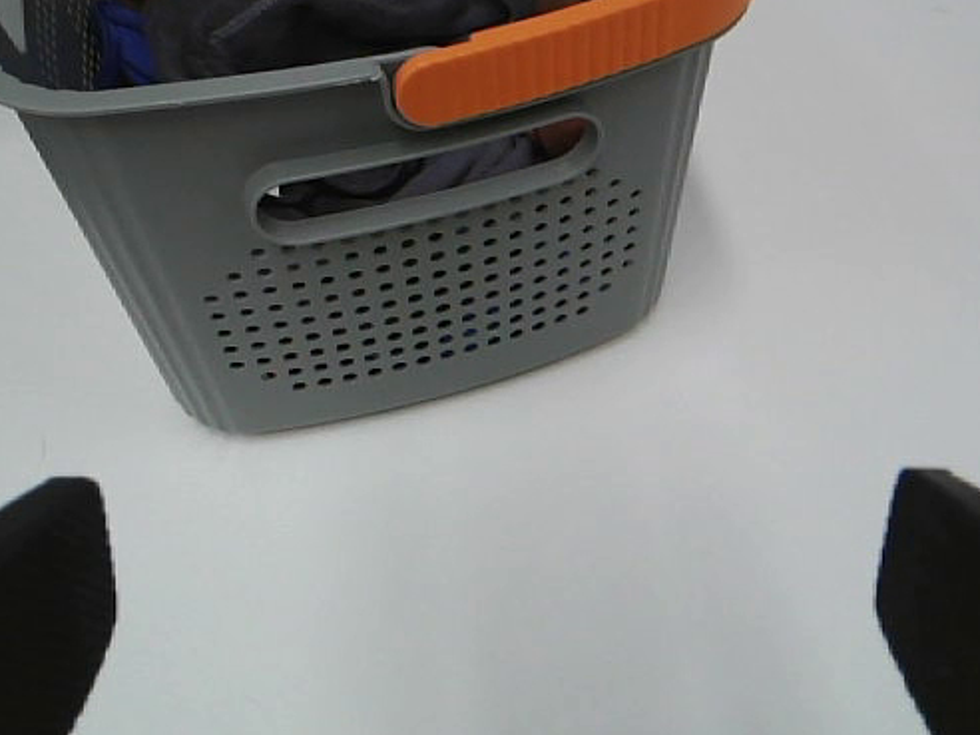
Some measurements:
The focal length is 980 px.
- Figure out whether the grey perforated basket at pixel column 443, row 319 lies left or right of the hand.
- left
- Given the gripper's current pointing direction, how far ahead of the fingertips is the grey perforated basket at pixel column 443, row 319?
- 25.9 centimeters
